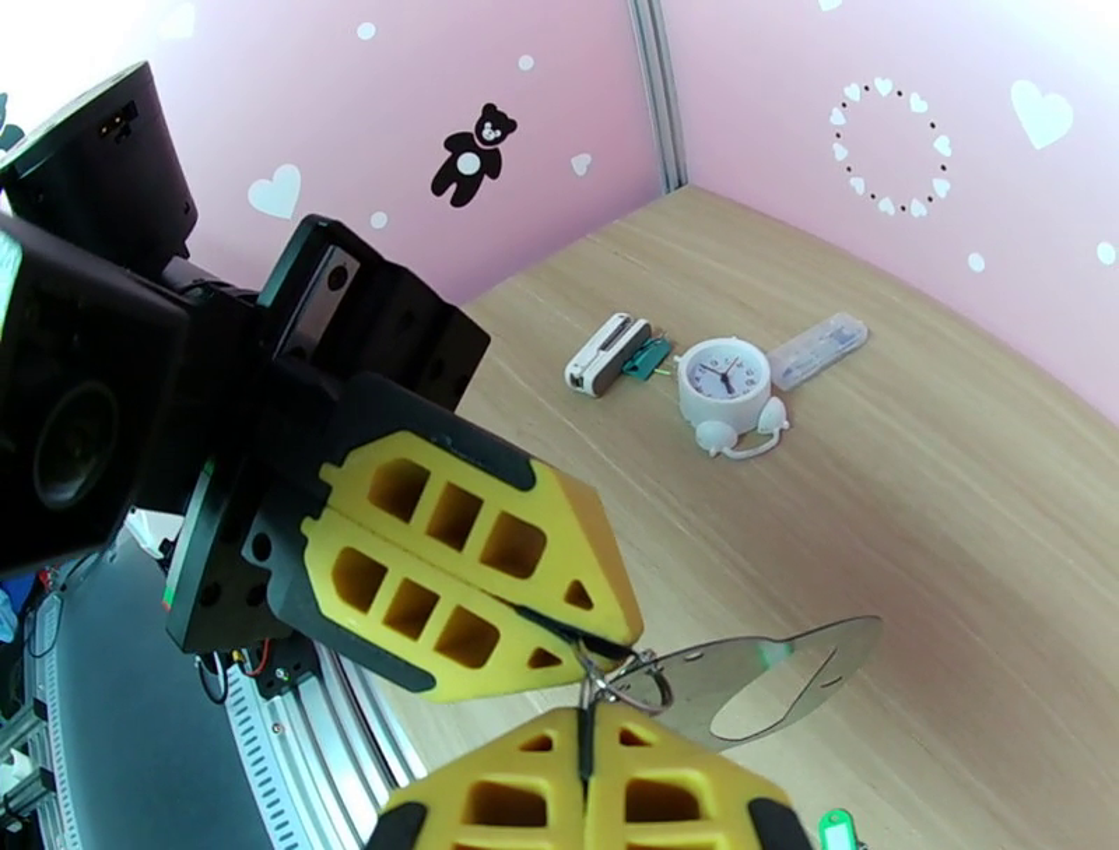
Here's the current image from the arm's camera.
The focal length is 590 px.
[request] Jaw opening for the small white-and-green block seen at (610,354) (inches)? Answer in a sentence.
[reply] I'd put it at 1.8 in.
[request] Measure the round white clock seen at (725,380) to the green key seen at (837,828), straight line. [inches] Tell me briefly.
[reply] 15.2 in or so.
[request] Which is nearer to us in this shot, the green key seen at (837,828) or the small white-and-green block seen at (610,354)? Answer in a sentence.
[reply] The green key is nearer the lens.
